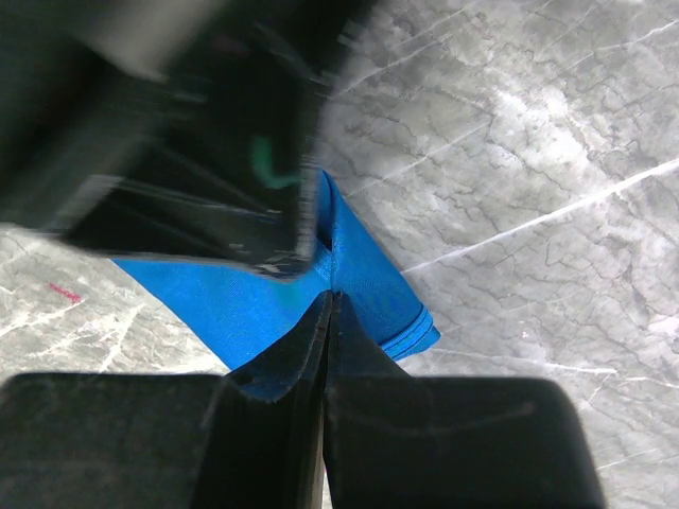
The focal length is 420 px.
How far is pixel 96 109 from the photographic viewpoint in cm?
6.4

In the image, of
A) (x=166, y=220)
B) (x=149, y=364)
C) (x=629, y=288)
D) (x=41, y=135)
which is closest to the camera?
(x=41, y=135)

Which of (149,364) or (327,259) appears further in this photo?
(149,364)

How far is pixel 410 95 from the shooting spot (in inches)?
5.68

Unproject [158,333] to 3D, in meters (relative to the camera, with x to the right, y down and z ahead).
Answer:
(-0.086, 0.037, 0.189)

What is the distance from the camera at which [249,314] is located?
0.555ft

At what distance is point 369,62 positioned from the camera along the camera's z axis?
140 mm

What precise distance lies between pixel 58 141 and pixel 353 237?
0.315ft

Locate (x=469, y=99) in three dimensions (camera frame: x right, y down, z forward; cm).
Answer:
(4.2, -5.3, 14.4)

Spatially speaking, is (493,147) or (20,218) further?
(493,147)

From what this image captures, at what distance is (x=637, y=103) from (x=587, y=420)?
0.144m

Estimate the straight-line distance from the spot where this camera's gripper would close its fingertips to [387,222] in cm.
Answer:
3.9

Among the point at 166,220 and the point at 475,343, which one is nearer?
the point at 166,220

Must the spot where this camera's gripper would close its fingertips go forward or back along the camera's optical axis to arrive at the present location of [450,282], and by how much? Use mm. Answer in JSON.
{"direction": "forward", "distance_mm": 23}

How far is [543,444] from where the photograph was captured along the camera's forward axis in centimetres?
3.0

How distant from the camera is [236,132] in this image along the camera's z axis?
8.9 cm

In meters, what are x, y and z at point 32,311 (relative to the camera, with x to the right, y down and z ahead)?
(-0.144, 0.027, 0.188)

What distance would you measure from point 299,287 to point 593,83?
0.125m

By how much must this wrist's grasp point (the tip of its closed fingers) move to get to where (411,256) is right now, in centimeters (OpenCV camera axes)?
(3.1, -1.7, 1.9)

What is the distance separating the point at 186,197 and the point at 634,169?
153 mm

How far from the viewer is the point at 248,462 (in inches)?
1.72

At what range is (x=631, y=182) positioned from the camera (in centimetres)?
15.2

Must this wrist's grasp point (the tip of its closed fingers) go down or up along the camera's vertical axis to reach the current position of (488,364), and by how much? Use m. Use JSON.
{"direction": "down", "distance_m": 0.032}

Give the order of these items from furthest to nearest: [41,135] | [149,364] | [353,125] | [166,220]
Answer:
1. [149,364]
2. [353,125]
3. [166,220]
4. [41,135]

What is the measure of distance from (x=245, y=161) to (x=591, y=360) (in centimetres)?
17.3

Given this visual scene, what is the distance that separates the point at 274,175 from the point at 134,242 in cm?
3.7

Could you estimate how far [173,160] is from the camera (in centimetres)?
9.0
